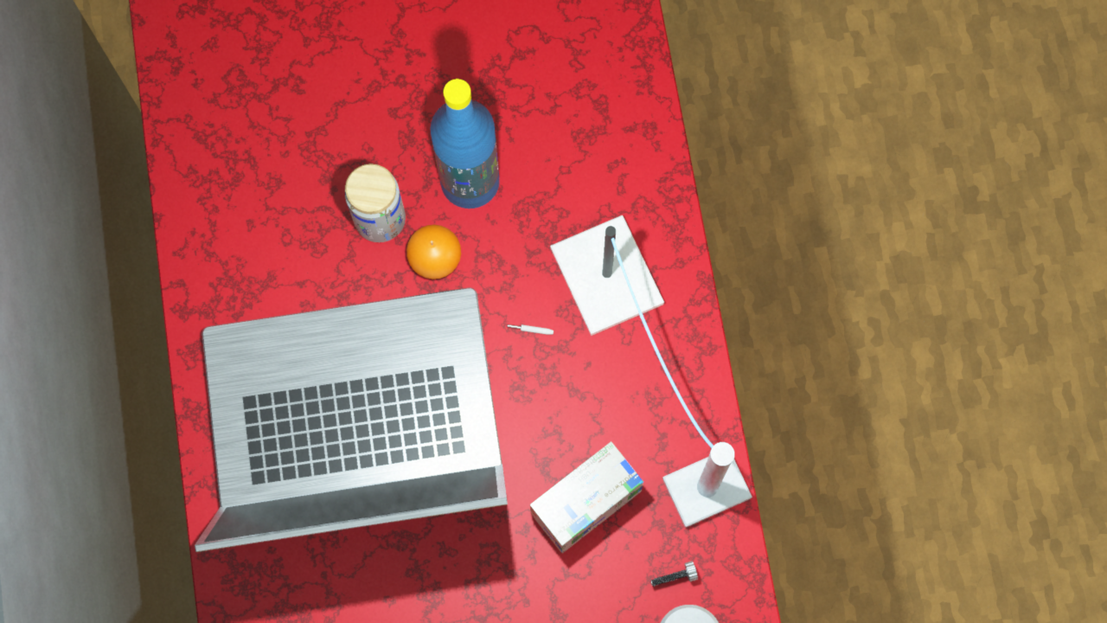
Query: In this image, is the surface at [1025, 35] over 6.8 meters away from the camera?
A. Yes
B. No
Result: B. No
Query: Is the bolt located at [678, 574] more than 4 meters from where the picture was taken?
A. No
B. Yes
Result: A. No
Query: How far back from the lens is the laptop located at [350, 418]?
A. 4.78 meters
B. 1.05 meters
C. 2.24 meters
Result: C. 2.24 meters
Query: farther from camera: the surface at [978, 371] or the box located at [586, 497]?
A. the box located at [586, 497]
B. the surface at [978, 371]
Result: B. the surface at [978, 371]
